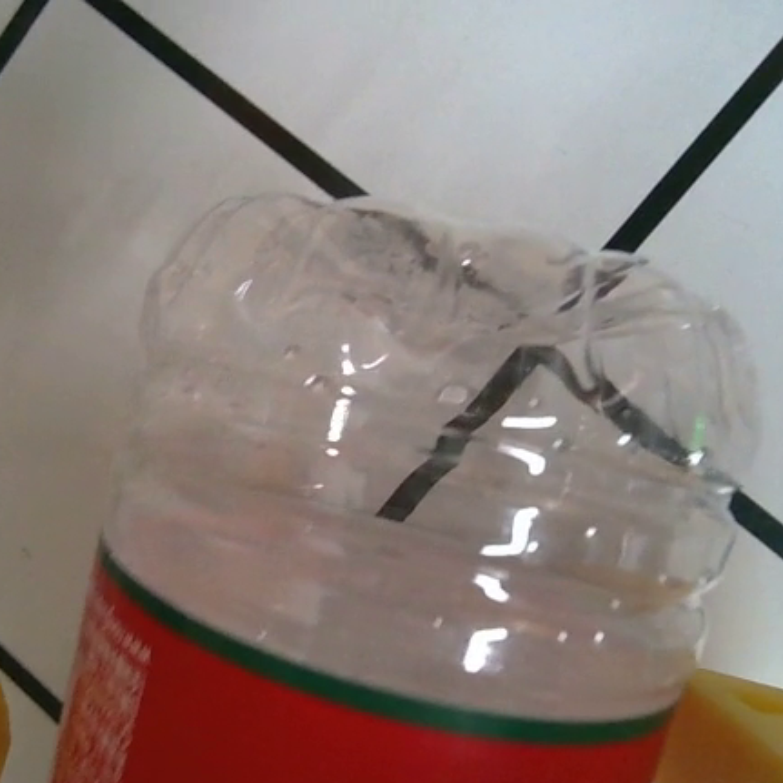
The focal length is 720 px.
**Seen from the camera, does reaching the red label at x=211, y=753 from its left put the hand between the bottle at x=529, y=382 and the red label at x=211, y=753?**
no

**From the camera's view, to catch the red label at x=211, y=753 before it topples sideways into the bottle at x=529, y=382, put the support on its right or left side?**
right

